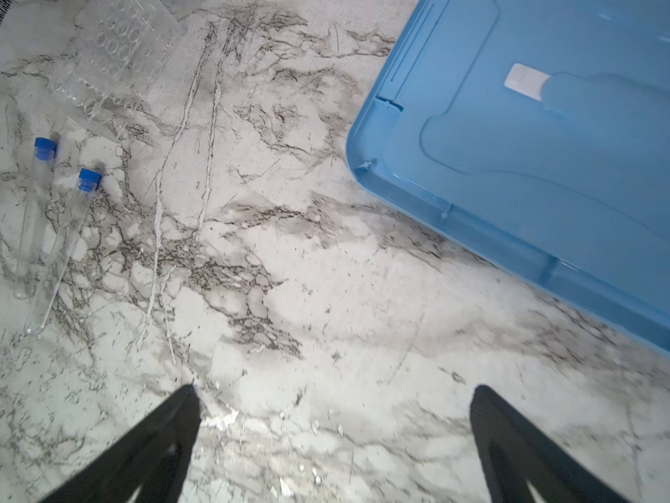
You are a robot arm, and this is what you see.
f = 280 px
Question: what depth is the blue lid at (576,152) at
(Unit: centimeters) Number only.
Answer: 18.7

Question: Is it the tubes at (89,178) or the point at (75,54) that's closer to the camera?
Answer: tubes at (89,178)

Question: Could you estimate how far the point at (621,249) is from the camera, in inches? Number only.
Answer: 6.9

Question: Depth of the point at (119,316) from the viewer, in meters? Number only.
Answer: 0.263

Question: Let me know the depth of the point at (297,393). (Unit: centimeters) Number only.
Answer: 21.7

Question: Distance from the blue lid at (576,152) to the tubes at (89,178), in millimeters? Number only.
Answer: 420

